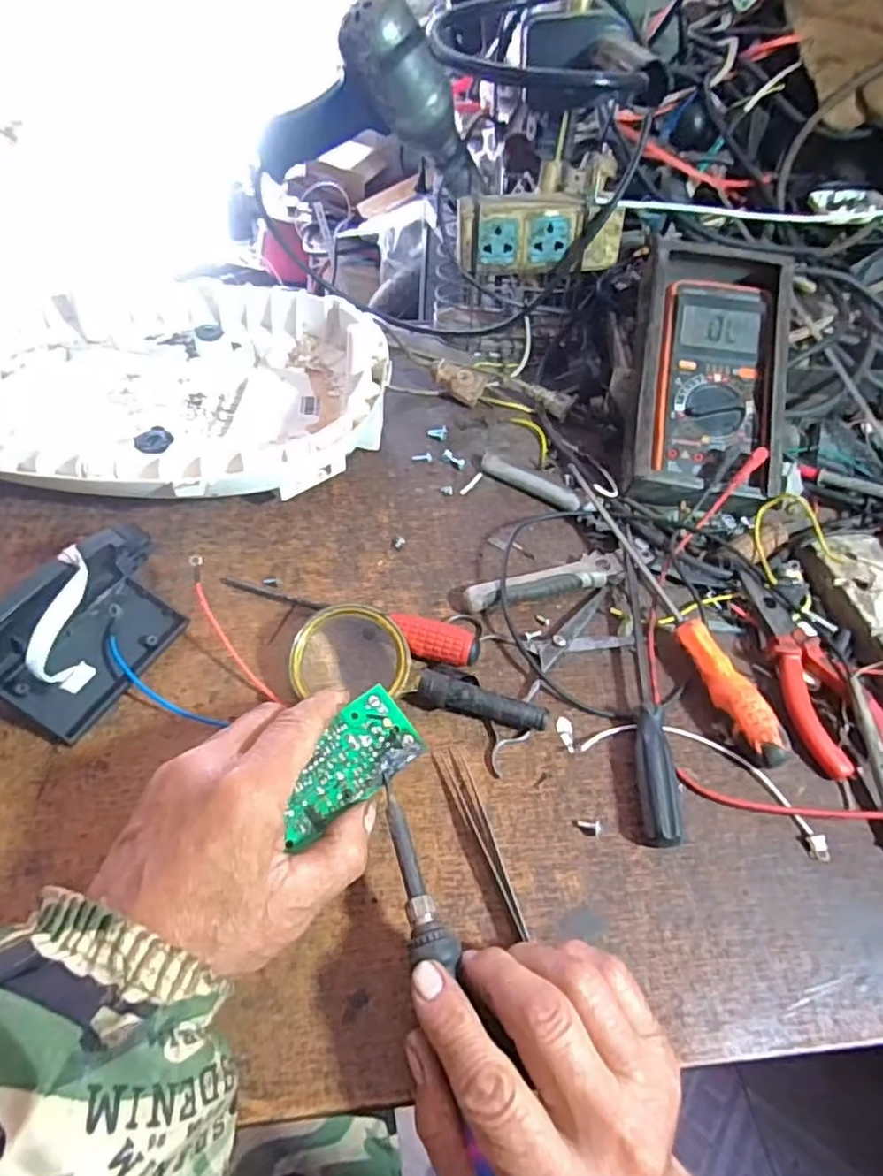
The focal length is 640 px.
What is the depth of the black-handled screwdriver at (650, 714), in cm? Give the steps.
Edge pixels: (632, 562), (661, 848)
Physical size across the line of sight ≈ 17.7 cm
Apparent size = √((661 - 632)² + (848 - 562)²) = 287 px
Distance = focal length × physical size / apparent size = 640 × 17.7 / 287 = 39.5 cm
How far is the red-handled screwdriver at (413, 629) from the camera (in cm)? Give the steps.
Edge pixels: (224, 583), (478, 636)
Physical size across the line of sight ≈ 16.1 cm
Apparent size = √((478 - 224)² + (636 - 583)²) = 259 px
Distance = focal length × physical size / apparent size = 640 × 16.1 / 259 = 39.8 cm
